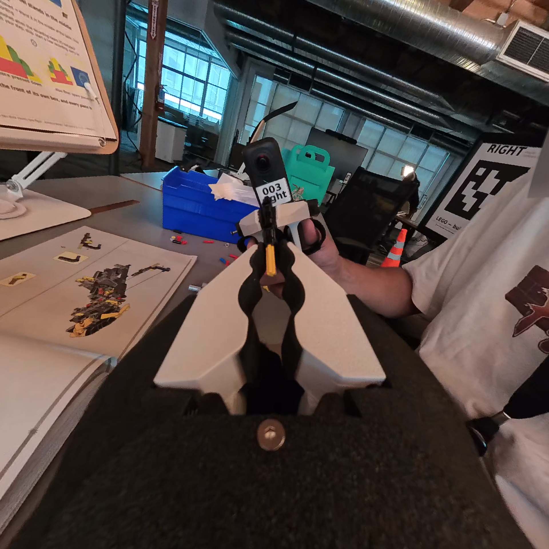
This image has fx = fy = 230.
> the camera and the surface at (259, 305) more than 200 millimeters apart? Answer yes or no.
yes
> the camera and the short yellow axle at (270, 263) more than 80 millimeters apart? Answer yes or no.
yes
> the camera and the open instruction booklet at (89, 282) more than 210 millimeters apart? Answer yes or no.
yes
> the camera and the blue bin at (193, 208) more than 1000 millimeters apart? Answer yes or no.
no
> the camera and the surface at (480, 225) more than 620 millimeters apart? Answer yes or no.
no
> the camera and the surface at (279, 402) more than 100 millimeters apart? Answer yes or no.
yes
